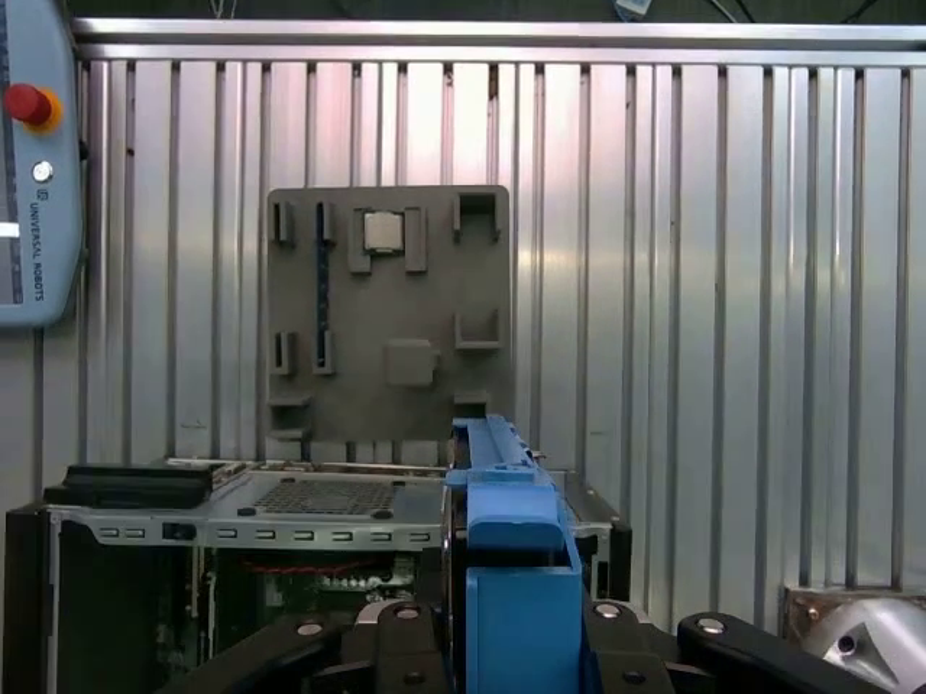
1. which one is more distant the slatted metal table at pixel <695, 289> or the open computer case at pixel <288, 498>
The slatted metal table
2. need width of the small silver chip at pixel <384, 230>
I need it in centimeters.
~3 centimeters
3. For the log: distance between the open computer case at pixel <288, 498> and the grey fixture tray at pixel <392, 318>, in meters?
~0.18 meters
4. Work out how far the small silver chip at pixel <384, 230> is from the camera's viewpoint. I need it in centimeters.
~48 centimeters
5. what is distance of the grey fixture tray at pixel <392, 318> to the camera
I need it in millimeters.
~493 millimeters
